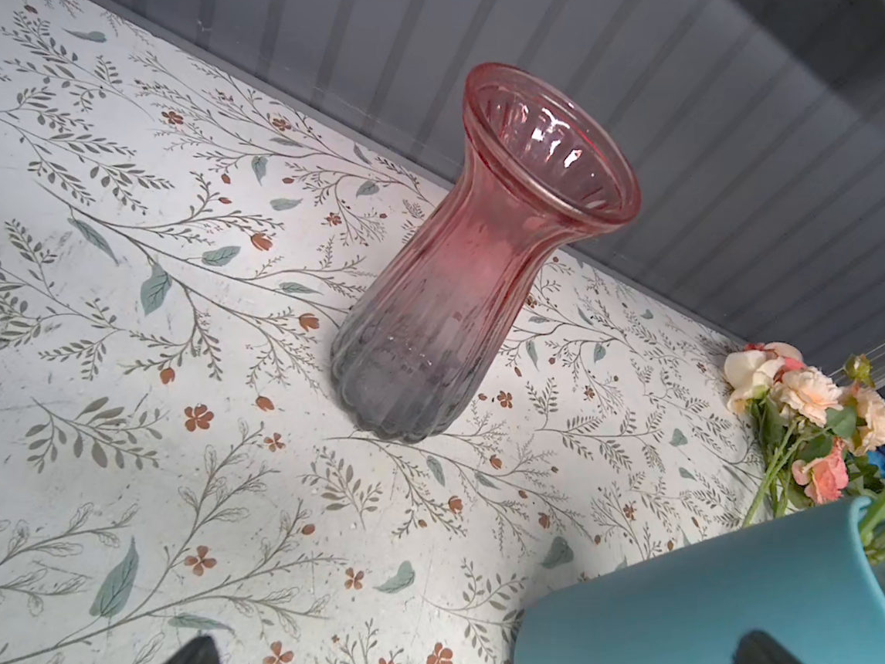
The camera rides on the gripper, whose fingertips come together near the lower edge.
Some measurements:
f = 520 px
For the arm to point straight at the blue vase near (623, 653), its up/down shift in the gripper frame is 14.2 cm down.
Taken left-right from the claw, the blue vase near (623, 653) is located 7.1 cm to the right.
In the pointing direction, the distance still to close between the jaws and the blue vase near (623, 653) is 10.3 cm.
